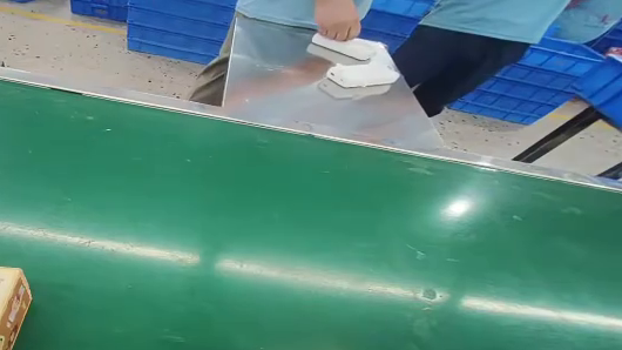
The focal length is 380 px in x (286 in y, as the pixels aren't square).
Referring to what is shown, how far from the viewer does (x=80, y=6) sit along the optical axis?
2.290 meters

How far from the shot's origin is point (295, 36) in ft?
3.673

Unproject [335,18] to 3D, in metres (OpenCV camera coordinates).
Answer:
(0.030, -0.448, 0.976)

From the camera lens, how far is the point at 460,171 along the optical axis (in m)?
0.754

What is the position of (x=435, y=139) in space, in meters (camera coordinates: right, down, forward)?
(0.203, -0.077, 0.821)

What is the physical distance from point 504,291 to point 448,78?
133.9 centimetres

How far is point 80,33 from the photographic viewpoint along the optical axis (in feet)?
6.939

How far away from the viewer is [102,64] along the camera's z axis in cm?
190.3

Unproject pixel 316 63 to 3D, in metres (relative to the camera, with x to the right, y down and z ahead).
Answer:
(-0.005, -0.374, 1.103)

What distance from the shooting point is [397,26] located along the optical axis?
7.630 feet

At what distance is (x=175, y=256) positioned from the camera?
14.18 inches

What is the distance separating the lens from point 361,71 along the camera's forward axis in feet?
3.016

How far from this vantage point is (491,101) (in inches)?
126.88
